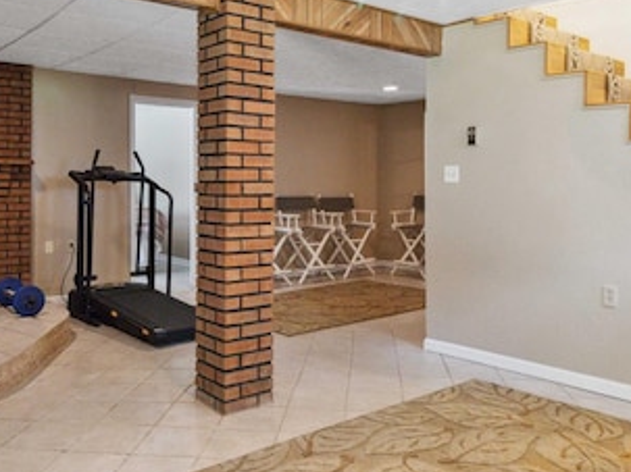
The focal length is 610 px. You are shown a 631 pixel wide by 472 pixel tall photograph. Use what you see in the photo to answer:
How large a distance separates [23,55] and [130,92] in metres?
1.19

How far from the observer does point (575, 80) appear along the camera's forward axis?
135 inches

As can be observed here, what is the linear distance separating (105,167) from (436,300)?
306 cm

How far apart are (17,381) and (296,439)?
1.70 metres

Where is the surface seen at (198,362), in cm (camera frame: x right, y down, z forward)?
(-61, 65, 317)

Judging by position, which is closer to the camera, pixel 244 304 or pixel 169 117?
pixel 244 304

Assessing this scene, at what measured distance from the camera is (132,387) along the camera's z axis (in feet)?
11.0

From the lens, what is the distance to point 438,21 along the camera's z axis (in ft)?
12.7

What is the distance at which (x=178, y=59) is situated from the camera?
4988mm

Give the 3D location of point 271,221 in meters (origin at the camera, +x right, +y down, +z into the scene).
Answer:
(-0.22, -0.08, 3.07)

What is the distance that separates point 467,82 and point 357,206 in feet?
13.8

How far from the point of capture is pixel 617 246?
3.33 metres

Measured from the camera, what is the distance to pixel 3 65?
516cm

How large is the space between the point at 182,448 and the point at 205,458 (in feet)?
0.50

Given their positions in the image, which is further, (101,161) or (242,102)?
(101,161)

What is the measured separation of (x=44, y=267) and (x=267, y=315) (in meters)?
3.28

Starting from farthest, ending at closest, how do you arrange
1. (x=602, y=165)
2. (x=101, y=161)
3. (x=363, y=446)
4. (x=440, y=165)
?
(x=101, y=161)
(x=440, y=165)
(x=602, y=165)
(x=363, y=446)

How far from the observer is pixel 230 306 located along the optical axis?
2940 mm

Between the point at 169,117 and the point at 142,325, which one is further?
the point at 169,117

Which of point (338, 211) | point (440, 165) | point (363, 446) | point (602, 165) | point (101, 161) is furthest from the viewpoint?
point (338, 211)

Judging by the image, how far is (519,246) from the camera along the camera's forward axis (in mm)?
3735

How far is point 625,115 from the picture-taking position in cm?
326

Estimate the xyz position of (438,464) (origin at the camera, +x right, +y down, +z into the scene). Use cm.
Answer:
(49, 91, 248)
